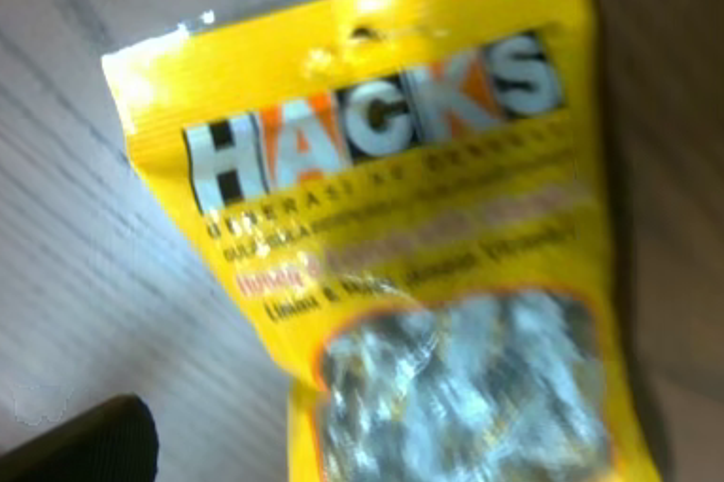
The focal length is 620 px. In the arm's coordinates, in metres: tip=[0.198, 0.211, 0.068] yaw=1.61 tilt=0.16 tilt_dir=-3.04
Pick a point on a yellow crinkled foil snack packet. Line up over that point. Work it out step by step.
Yellow crinkled foil snack packet: pixel (362, 125)
Spot straight below the gripper: (448, 309)
Gap right in the image ≈ -0.019 m
Gap up in the image ≈ 0.041 m
Image right, in the arm's axes = (cos(yaw), sin(yaw)) = (cos(1.61), sin(1.61)) = (-0.039, 0.999)
Image up, in the arm's axes = (-sin(yaw), cos(yaw)) = (-0.999, -0.039)
Move = gap right · image right + gap up · image up = -0.019 · (-0.039, 0.999) + 0.041 · (-0.999, -0.039) = (-0.040, -0.021) m
Target = tip + move = (0.198, 0.211) + (-0.040, -0.021) = (0.158, 0.190) m
Distance to move = √((-0.040)² + (-0.021)²) = 0.045 m
Lined up before the move (within 0.02 m)? 0.045 ≥ 0.02, so no
